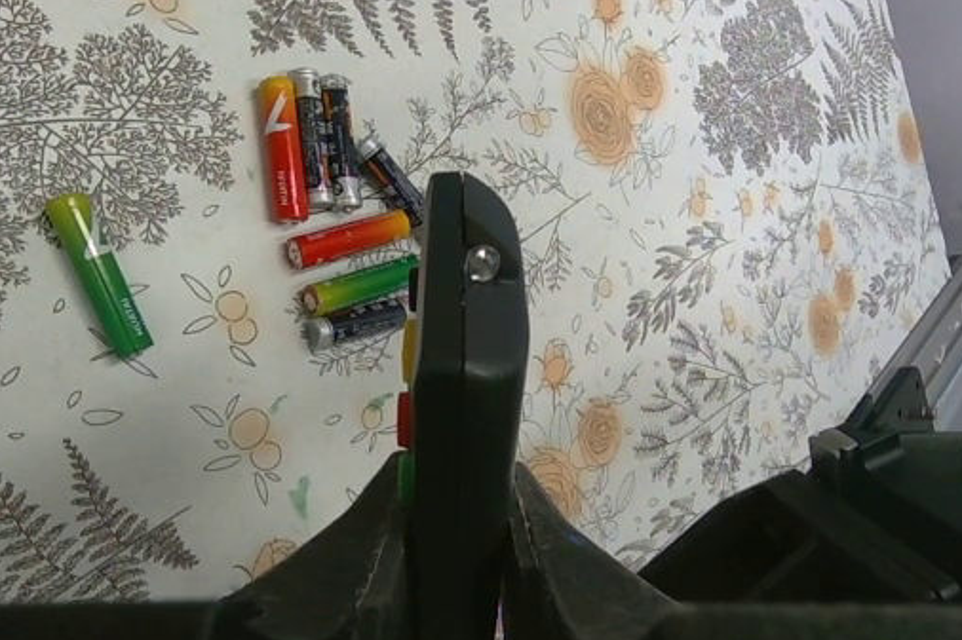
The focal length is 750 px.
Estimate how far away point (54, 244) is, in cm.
19.0
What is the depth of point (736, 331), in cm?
39.4
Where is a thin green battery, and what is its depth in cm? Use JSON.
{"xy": [73, 219], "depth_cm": 18.6}
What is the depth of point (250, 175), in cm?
22.5
